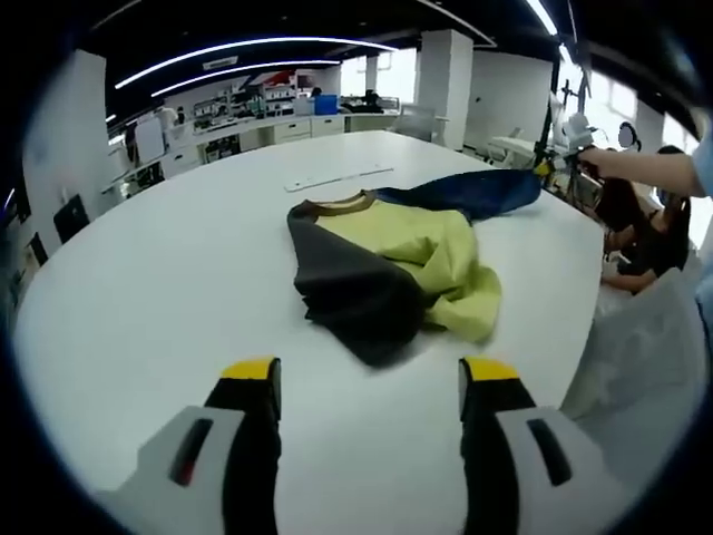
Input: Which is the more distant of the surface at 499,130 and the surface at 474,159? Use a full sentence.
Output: For the surface at 499,130 versus the surface at 474,159, the deeper object is the surface at 499,130.
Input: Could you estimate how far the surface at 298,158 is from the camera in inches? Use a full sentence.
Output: The surface at 298,158 appears at a camera distance of 27.0 inches.
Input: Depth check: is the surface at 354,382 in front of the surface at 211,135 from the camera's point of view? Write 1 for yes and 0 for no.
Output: 1
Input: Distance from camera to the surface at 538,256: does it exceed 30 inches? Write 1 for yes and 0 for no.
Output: 0
